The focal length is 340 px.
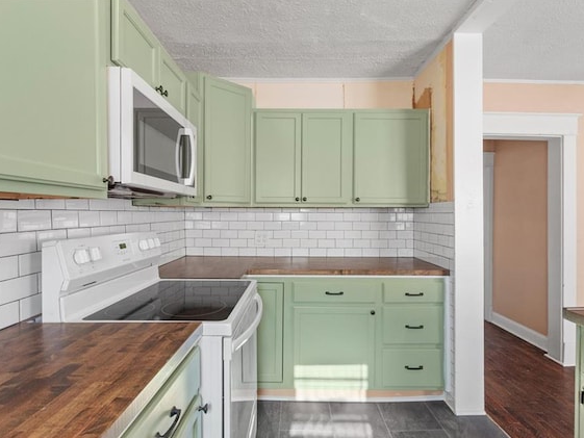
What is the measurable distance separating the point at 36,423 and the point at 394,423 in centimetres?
204

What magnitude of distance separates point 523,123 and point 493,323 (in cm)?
236

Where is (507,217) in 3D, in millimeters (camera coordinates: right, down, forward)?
(2440, -12, 3789)

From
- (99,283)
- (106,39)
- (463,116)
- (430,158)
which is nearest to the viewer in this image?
(106,39)

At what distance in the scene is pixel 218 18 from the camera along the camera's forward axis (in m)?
1.98

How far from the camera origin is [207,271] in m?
2.19

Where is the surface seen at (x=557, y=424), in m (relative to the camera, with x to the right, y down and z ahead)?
(1.63, 1.27, 2.06)

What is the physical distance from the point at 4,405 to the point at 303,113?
238 centimetres

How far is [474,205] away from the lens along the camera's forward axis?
213 centimetres

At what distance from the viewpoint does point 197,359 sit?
1147mm

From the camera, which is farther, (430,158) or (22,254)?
(430,158)

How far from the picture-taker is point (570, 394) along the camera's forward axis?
7.89 ft

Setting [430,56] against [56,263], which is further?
[430,56]

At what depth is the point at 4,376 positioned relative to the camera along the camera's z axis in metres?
0.80

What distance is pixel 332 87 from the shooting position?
9.36ft

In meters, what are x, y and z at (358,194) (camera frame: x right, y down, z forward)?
(0.52, -0.20, 2.62)

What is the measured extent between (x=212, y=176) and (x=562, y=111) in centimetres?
303

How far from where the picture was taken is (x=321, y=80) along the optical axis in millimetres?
2833

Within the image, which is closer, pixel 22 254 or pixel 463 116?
pixel 22 254

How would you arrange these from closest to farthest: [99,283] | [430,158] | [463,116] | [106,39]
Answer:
[106,39], [99,283], [463,116], [430,158]

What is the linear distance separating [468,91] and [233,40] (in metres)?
1.56

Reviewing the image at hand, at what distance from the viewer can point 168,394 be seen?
2.94ft

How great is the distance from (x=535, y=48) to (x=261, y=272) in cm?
245
